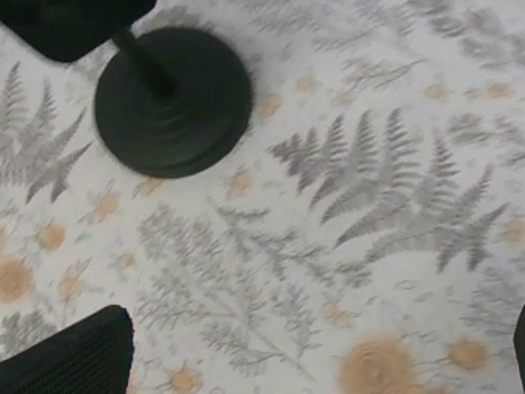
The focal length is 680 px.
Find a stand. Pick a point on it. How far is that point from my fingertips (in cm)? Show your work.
Where the fingertips would meet: pixel (326, 319), depth ≈ 14.9 cm
Stand: pixel (174, 102), depth ≈ 45.1 cm
Forward = object depth − fingertip depth = 45.1 − 14.9 = 30.2 cm
Right of the fingertips ≈ -10.3 cm
Down from the fingertips ≈ -10.7 cm
Distance = √(forward² + right² + down²) = √(30.2² + (-10.3)² + (-10.7)²) = 33.7 cm
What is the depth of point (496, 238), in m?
0.417
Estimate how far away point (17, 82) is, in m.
0.500
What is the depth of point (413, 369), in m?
0.402
